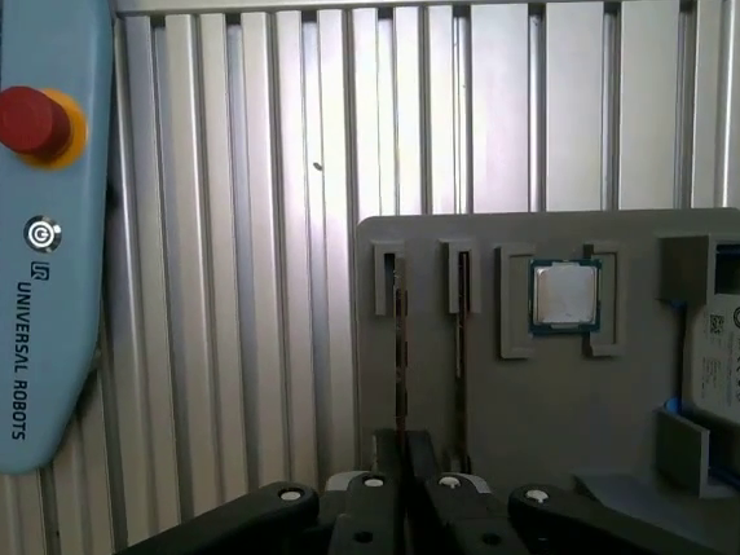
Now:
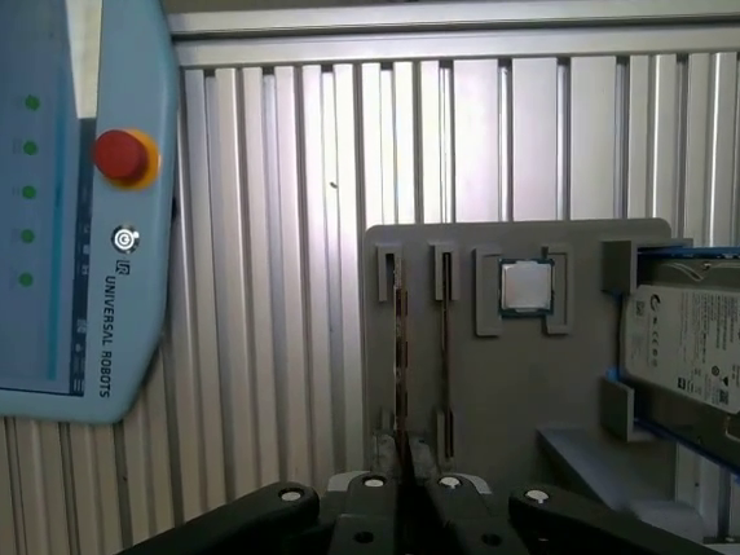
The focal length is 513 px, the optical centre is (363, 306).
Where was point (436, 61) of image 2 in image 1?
[449, 6]
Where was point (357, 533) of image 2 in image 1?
on the gripper
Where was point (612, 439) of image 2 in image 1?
[675, 491]
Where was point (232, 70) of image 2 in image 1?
[186, 17]
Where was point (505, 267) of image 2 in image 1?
[538, 270]
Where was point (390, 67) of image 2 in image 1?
[389, 14]
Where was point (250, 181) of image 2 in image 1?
[211, 161]
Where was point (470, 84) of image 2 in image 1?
[492, 37]
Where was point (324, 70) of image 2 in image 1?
[305, 18]
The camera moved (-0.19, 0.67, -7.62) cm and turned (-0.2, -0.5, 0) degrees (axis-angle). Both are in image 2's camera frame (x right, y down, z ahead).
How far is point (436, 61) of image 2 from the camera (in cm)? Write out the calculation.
Same point in image 1: (449, 6)
Lens distortion: small
Without the rotation = (449, 6) rotated by (0.2, 0.5, 0) degrees = (454, 3)
Shift in y = 3 - 61 = -58 px
Pixels from centre = 3 - 306 = -303 px
Depth = (focal length × move down - pixels from centre × move ahead) / shift = (513 × 0.67 - (-303) × (-7.62)) / (-58) = (343.71 - 2308.86) / (-58) = -1965.15 / (-58) = 33.9 cm
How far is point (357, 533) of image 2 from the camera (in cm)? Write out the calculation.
Same point in image 1: it moves with the camera, so can't triangulate
Depth by eye ≈ 9.1 cm
